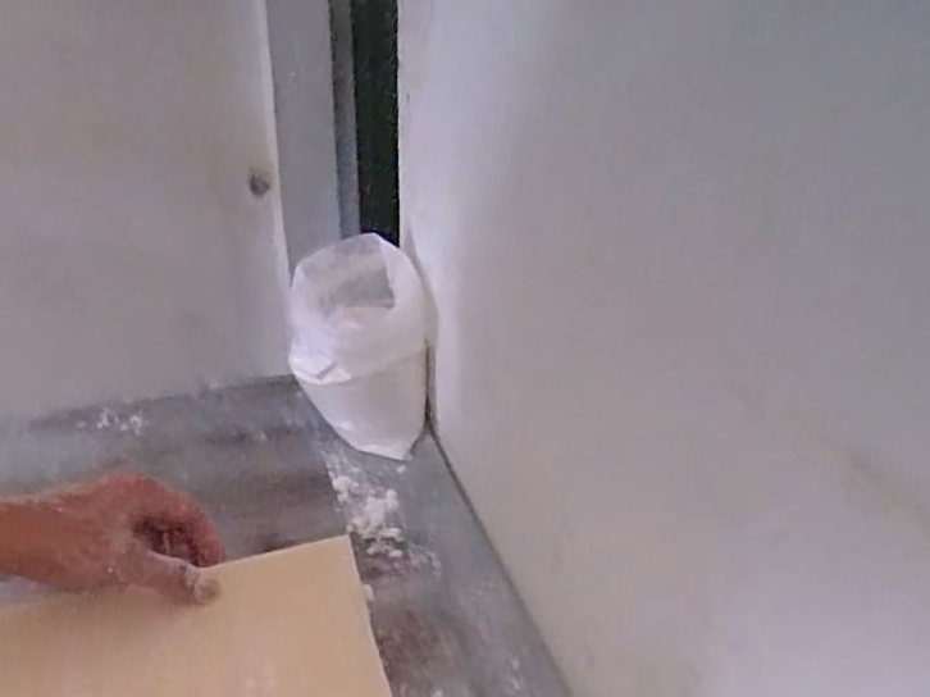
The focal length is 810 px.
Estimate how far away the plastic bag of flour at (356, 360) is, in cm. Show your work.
Endpoints: (363, 233), (363, 452)
Actual size ≈ 18.2 cm
Size in pixels = 452 - 233 = 219 px
Distance = focal length × actual size / size in pixels = 810 × 18.2 / 219 = 67.3 cm
